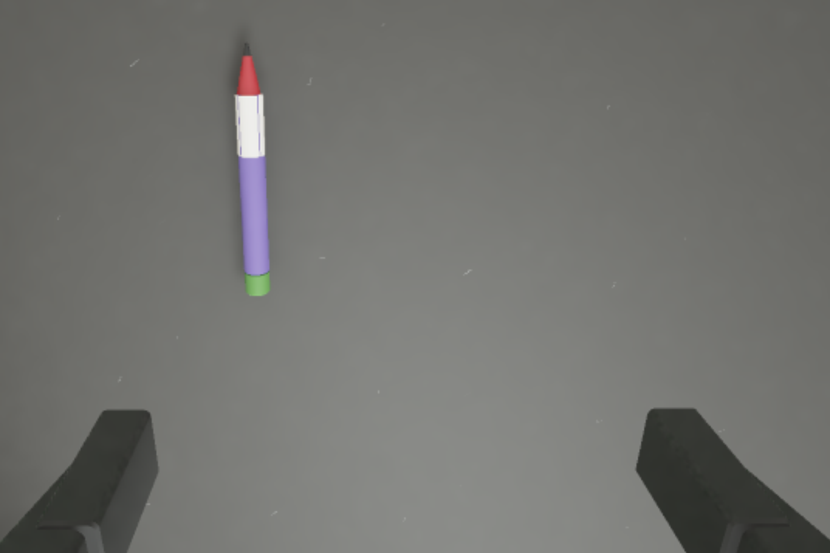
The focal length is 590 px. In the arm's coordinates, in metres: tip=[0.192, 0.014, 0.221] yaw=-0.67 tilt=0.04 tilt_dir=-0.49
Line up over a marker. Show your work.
Marker: pixel (253, 178)
Spot straight below the gripper: (351, 166)
Gap right in the image ≈ -0.049 m
Gap up in the image ≈ -0.002 m
Image right, in the arm's axes = (cos(yaw), sin(yaw)) = (cos(-0.67), sin(-0.67)) = (0.784, -0.621)
Image up, in the arm's axes = (-sin(yaw), cos(yaw)) = (0.621, 0.784)
Move = gap right × image right + gap up × image up = -0.049 × (0.784, -0.621) + (-0.002) × (0.621, 0.784) = (-0.040, 0.029) m
Goal = tip + move = (0.192, 0.014) + (-0.040, 0.029) = (0.152, 0.043) m
Distance to move = √((-0.040)² + 0.029²) = 0.049 m
Lined up already (within 0.02 m)? 0.049 ≥ 0.02, so no
